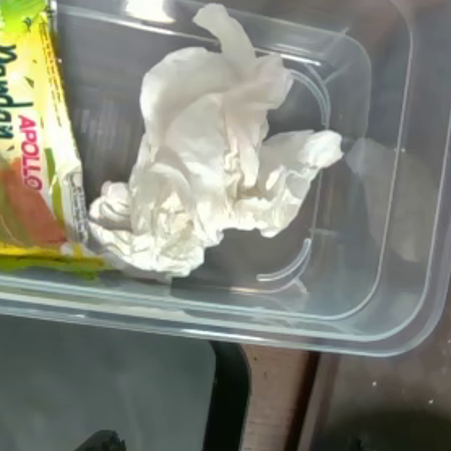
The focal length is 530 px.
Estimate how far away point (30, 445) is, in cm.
24.3
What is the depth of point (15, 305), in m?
0.15
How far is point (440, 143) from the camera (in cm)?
16.2
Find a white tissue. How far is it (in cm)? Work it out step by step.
Position in the image: (219, 180)
Edge pixels: (119, 267), (284, 69)
Span in pixels = sqrt((284 - 119)^2 + (267 - 69)^2) = 258 px
Actual span ≈ 10.2 cm
Depth = focal length * actual span / span in pixels = 530 * 10.2 / 258 = 21.0 cm
